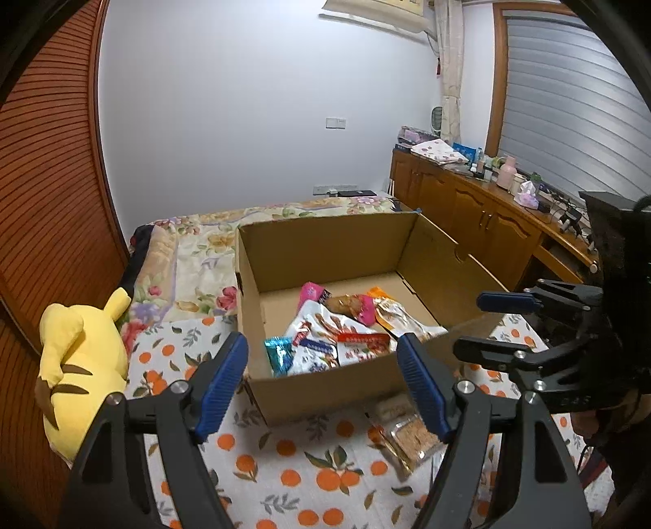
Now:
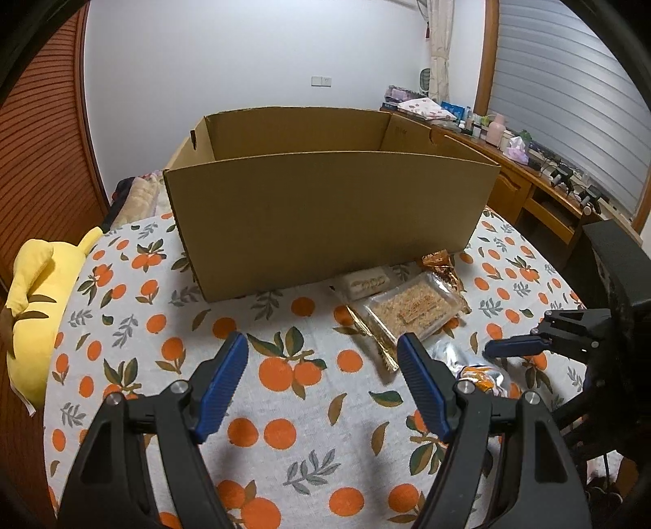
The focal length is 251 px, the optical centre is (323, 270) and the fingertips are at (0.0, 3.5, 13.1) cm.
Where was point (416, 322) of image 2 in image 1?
[427, 441]
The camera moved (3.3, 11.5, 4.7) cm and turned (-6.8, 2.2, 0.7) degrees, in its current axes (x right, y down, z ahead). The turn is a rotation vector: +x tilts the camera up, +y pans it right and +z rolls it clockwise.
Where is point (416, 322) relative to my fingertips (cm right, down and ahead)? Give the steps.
Same point in image 1: (427, 441)
Lens distortion: too large to triangulate
Depth by eye ≈ 18.0 cm
Right of the camera ≈ 7.1 cm
Down from the camera ≈ 4.0 cm
From the fingertips = (right, down, depth) - fingertips = (7.1, 4.0, 18.0) - (0.0, 3.5, 13.1) = (7.1, 0.5, 4.9) cm
If I closed now, would that point be between the fingertips? no
